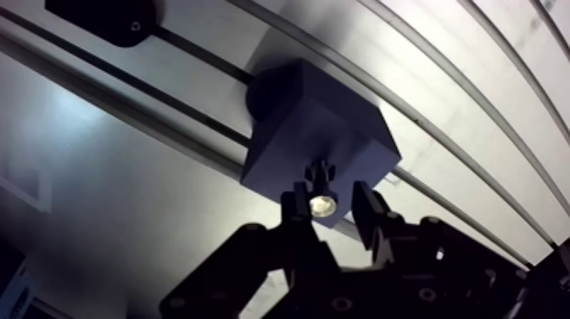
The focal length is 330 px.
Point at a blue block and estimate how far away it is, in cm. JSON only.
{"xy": [319, 123], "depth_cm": 18.0}
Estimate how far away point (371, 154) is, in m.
0.189
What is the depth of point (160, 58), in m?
0.234
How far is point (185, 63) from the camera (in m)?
0.236
